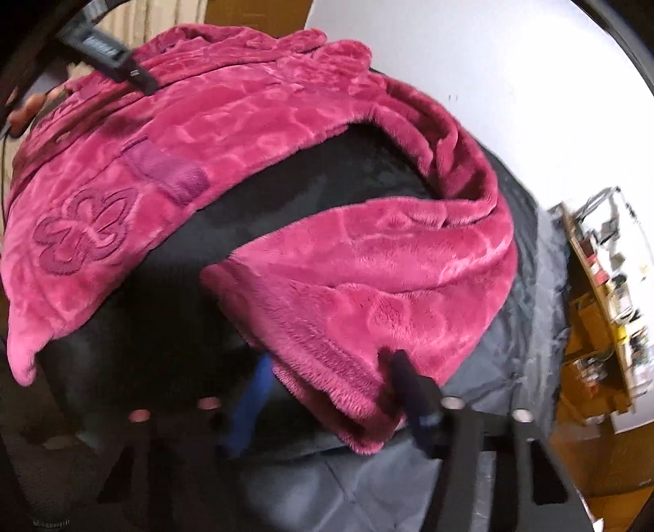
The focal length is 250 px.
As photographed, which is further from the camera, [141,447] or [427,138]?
[427,138]

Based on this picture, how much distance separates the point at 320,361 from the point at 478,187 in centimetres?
21.3

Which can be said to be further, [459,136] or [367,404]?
[459,136]

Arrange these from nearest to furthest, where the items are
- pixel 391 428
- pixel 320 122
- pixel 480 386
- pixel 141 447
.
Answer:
pixel 141 447, pixel 391 428, pixel 480 386, pixel 320 122

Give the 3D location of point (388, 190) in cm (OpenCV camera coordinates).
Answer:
(5.9, -8.8, 21.8)

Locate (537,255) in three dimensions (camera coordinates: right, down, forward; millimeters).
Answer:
(295, -41, 257)

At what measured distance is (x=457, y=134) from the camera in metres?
0.224

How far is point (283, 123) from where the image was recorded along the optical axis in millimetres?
198

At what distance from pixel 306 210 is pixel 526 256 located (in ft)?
0.909

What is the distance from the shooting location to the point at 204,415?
0.064m

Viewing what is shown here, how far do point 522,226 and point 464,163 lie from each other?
16.4 centimetres

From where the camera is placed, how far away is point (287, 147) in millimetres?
188

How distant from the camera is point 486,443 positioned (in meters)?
0.058

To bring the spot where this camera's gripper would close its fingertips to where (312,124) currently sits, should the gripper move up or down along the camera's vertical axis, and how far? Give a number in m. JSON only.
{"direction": "up", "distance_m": 0.193}

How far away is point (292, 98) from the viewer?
22.5cm

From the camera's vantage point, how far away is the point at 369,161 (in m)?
0.232

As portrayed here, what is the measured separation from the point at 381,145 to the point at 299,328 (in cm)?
24.8

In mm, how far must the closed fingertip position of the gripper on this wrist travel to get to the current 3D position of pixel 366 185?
155

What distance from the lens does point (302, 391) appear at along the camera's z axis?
9.8cm

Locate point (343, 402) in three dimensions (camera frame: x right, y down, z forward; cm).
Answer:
(0.6, 4.4, 8.7)

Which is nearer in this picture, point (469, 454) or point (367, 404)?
point (469, 454)

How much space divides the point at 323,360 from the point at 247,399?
3.2 centimetres

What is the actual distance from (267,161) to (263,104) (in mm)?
95

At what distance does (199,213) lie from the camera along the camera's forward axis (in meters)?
0.160

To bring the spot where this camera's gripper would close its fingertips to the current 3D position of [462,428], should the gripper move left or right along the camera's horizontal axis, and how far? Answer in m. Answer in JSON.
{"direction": "right", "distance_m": 0.039}

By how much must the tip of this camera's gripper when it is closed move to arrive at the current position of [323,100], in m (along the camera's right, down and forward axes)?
(-0.004, -0.252, 0.106)

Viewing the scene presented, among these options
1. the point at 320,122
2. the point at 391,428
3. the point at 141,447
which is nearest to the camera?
the point at 141,447
